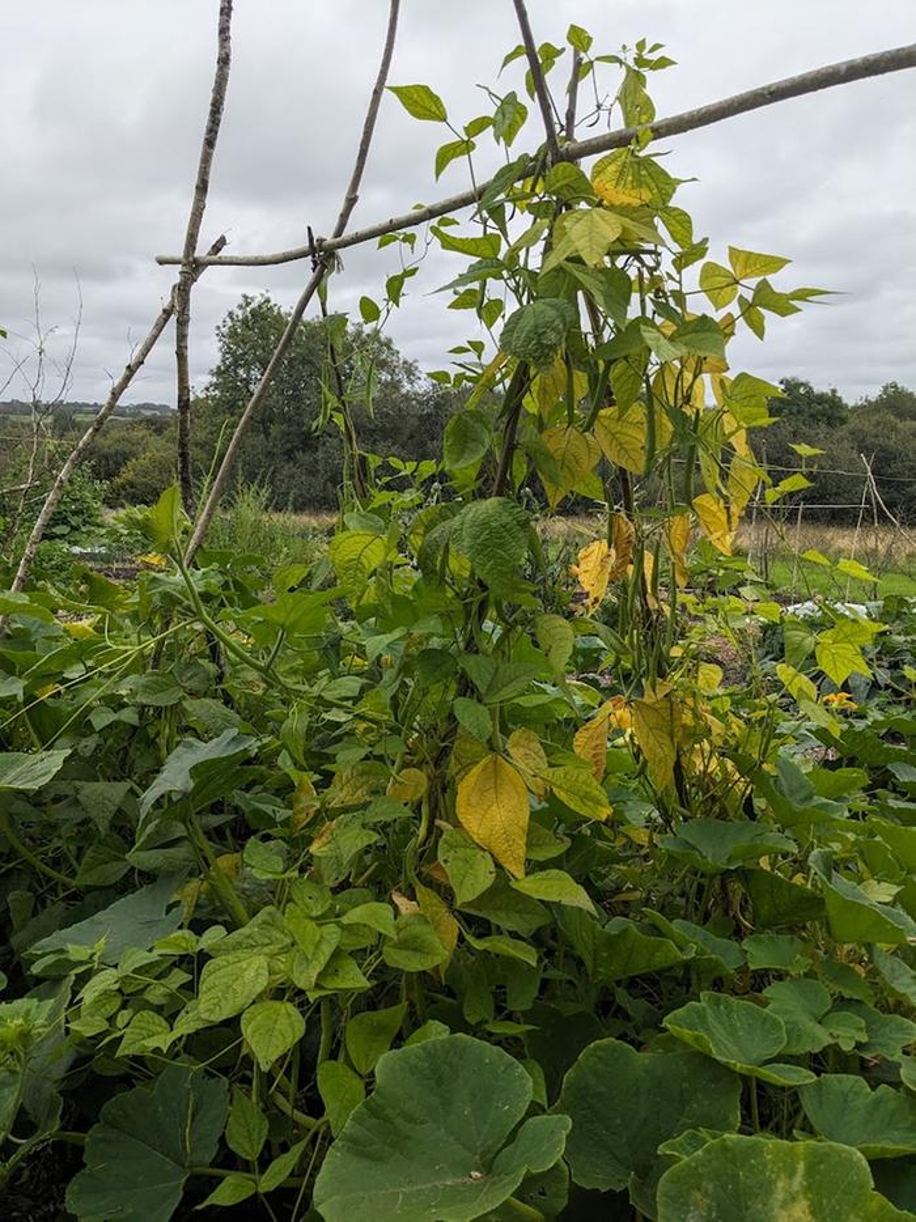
Input: The yellow leaf at pixel column 495, row 811 is how far from the camera? A rough figure will do.
Output: 5 ft
Input: Find the real distance, not the image one, between the yellow leaf at pixel column 495, row 811 and the broad heart-shaped leaf at pixel column 639, row 1108. A rough figure will do.
Output: 1 ft
